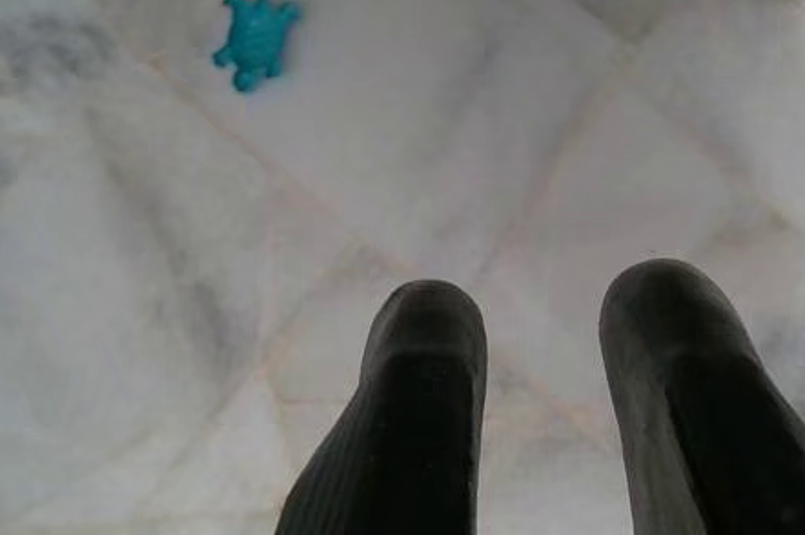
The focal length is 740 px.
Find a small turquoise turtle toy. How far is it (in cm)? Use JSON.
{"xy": [255, 35], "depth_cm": 67.6}
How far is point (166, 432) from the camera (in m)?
0.690
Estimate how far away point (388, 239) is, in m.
0.673
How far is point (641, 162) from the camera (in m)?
0.650
